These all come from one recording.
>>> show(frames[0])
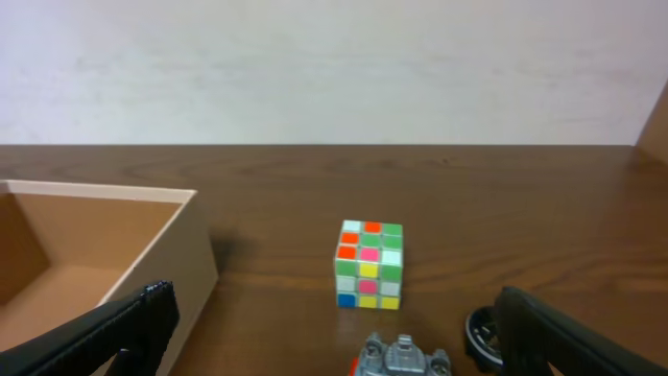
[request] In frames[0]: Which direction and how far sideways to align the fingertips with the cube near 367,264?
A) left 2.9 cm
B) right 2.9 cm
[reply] B) right 2.9 cm
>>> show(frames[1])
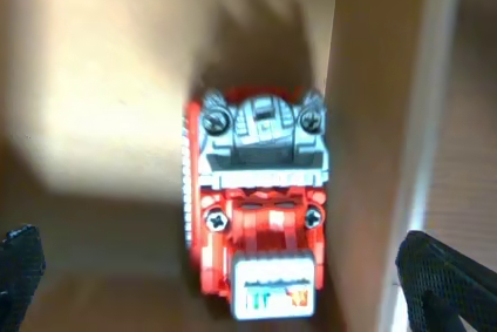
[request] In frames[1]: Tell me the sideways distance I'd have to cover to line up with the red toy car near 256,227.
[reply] Right 1.7 cm.
